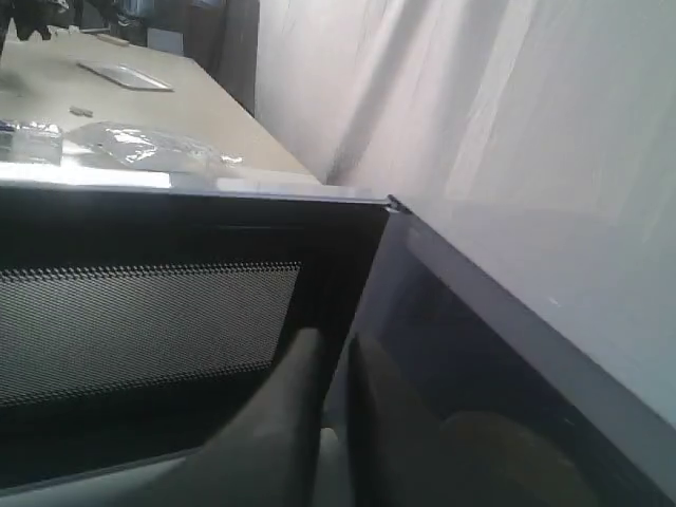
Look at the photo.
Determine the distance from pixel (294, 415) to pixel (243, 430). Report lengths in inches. about 0.3 in
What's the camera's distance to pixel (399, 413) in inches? about 3.2 in
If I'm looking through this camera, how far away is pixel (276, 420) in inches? about 3.1 in
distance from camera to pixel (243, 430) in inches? about 3.0 in
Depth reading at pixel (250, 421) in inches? about 3.1 in
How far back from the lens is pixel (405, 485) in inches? about 2.5 in
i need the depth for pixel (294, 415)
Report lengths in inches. about 3.2 in
